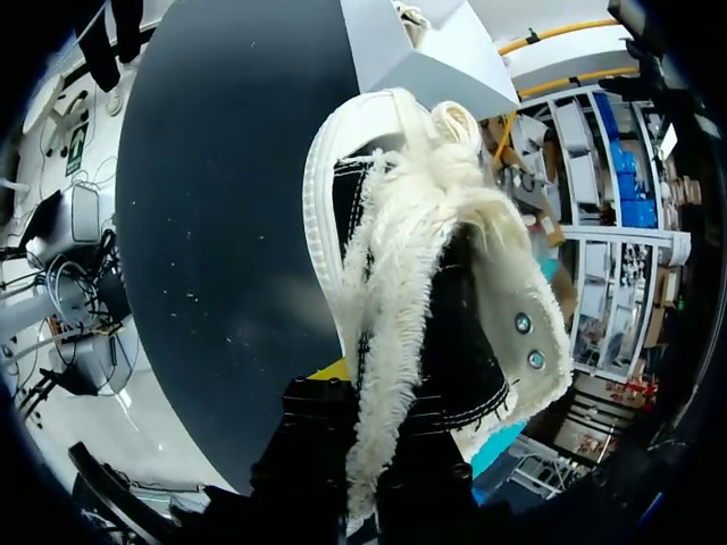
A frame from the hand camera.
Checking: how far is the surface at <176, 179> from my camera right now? About 21.7 cm
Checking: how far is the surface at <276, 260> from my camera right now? About 29.1 cm
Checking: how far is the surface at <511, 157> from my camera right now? About 156.1 cm
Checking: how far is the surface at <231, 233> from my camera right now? About 26.0 cm
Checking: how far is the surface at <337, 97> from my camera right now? About 30.3 cm
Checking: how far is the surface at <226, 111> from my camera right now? About 23.3 cm
